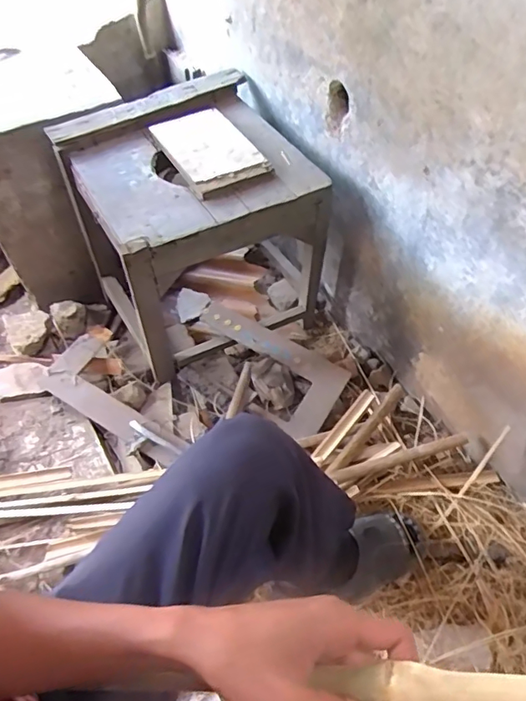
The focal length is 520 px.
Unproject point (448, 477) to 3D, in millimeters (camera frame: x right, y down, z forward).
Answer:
(364, 250, 1013)

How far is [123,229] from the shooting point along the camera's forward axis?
0.94m

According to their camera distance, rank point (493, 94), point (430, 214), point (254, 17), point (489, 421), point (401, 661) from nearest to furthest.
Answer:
point (401, 661)
point (493, 94)
point (430, 214)
point (489, 421)
point (254, 17)

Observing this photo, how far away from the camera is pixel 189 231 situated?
0.89m

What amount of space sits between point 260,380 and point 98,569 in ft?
2.30

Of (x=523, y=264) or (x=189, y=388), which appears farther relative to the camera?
(x=189, y=388)

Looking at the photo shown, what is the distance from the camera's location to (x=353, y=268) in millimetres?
1132

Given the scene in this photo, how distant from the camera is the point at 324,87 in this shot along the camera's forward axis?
0.95 metres

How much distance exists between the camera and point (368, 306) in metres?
1.15

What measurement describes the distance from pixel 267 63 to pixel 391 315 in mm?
580

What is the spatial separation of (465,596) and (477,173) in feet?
2.24

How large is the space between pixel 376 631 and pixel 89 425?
919mm

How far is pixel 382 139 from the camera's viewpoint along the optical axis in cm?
87.6

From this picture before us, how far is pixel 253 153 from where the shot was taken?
98.2 centimetres

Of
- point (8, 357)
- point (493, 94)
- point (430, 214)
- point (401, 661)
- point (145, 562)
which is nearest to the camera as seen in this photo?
point (401, 661)

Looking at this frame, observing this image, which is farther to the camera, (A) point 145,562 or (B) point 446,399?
(B) point 446,399

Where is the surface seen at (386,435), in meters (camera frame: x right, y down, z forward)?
(0.266, 0.182, 1.110)

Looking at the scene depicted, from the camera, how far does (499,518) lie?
3.106 feet

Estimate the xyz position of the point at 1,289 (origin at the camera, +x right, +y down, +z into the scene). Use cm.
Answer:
(-68.5, -15.8, 135.2)

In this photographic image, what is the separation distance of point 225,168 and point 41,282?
2.274 feet

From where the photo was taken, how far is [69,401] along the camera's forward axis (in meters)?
1.14

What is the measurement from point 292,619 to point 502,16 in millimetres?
696

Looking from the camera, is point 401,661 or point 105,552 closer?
point 401,661
